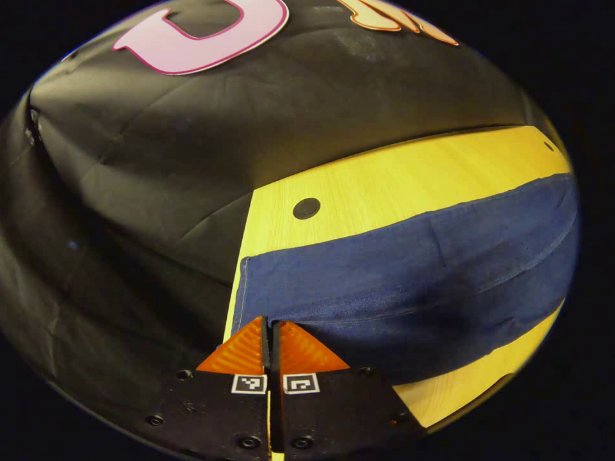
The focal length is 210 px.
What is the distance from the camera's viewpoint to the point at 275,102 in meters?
0.189

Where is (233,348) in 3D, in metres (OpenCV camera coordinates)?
(-0.034, 0.068, 0.082)

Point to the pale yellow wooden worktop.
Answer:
(408, 173)

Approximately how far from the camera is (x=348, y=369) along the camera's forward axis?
0.064 meters

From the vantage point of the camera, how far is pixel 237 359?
72 mm

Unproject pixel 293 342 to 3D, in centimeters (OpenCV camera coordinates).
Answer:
(-0.5, 6.7, 9.3)

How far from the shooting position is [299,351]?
0.085m

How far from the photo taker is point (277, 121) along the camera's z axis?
8.33 inches

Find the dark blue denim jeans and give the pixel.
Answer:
[408, 288]

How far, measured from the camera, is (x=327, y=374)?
6.1 cm

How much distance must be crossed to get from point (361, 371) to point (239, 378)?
0.157 feet

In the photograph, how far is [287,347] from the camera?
88 mm

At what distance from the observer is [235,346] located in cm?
8.4
